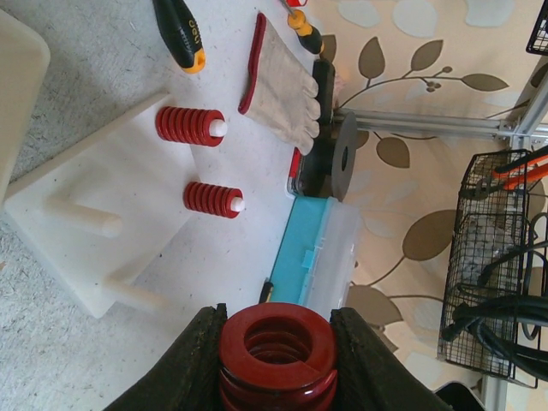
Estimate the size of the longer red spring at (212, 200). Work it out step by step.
True span ~ 6.1 cm
Opposite edges: (183, 195), (242, 205)
Span in pixels = sqrt((242 - 183)**2 + (205 - 195)**2) = 60 px
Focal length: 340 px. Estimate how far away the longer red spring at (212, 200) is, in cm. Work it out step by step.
Depth = focal length * true span / span in pixels = 340 * 6.1 / 60 = 34.6 cm
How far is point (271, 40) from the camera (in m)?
0.444
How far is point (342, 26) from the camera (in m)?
0.624
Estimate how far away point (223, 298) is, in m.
0.479
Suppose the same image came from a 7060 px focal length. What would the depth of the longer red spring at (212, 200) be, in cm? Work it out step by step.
Depth = focal length * true span / span in pixels = 7060 * 6.1 / 60 = 717.8 cm
